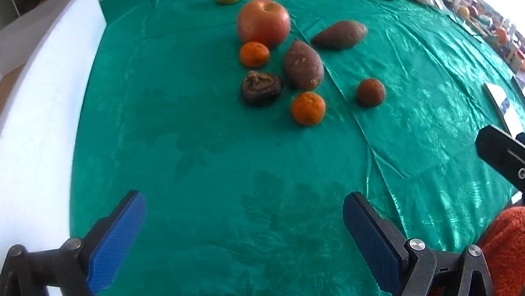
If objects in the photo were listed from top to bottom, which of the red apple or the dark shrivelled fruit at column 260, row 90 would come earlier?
the red apple
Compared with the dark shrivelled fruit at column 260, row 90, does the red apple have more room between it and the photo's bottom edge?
yes
